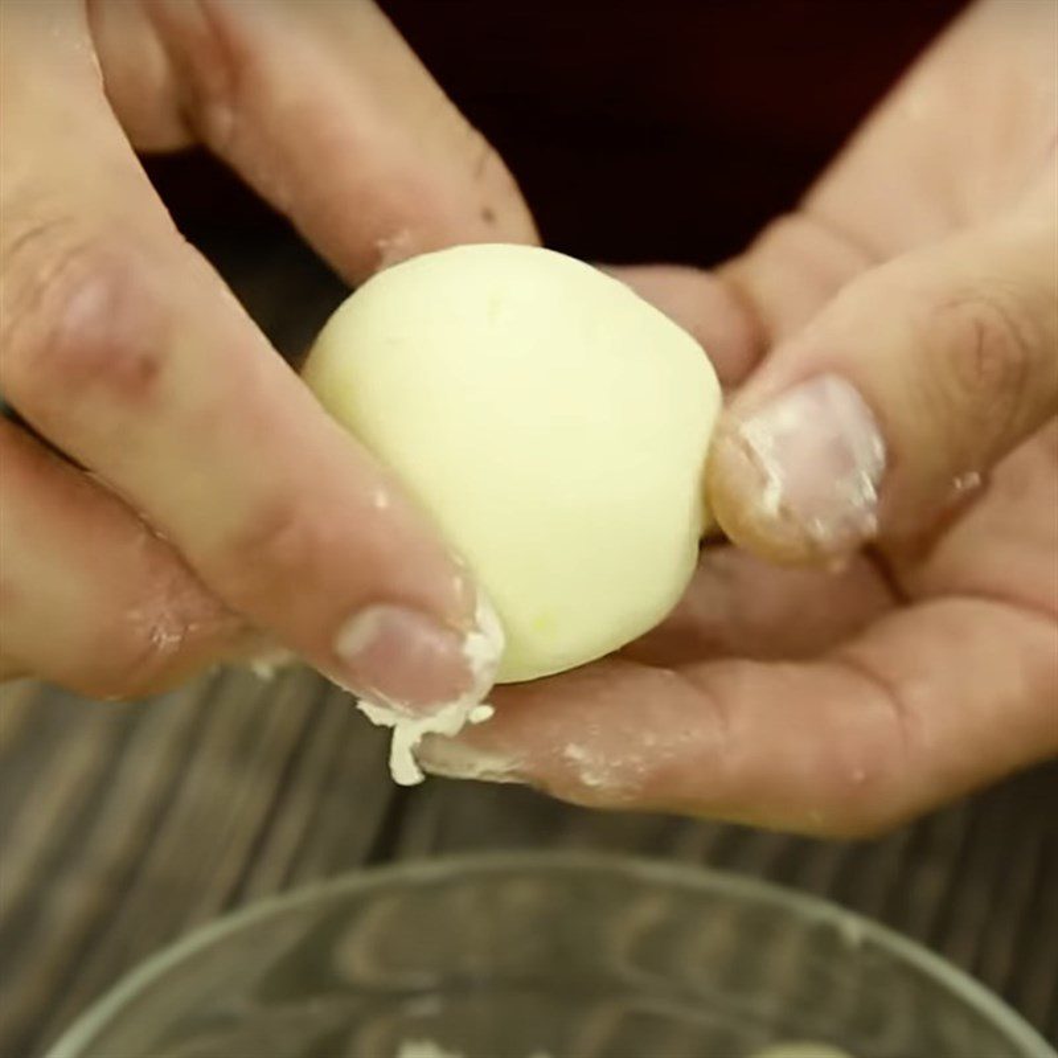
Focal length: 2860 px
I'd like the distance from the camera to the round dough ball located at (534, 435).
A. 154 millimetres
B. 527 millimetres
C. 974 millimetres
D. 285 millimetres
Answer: D
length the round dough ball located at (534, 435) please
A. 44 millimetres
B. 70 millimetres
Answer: A
